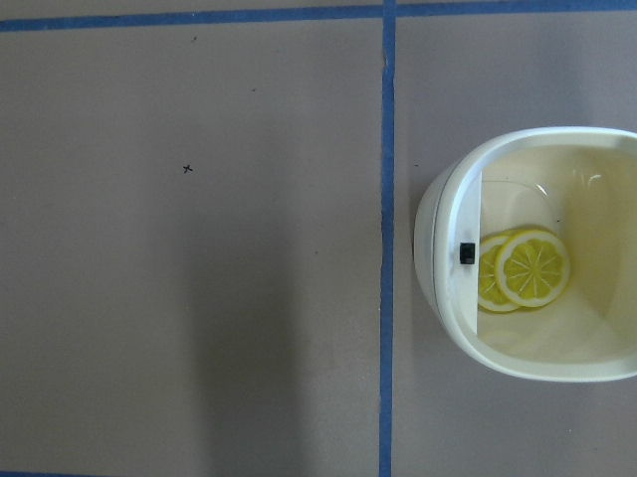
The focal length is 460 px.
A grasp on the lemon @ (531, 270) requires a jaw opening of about 6.0 centimetres.
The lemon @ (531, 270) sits 36.5 centimetres from the camera.
